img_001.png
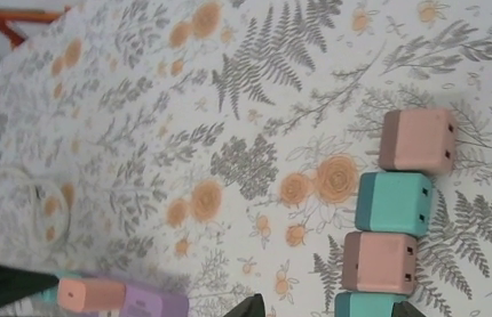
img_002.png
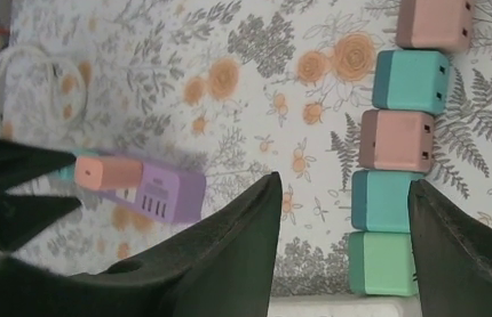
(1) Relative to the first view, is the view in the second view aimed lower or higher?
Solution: Lower.
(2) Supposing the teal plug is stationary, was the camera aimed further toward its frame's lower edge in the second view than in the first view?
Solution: Yes.
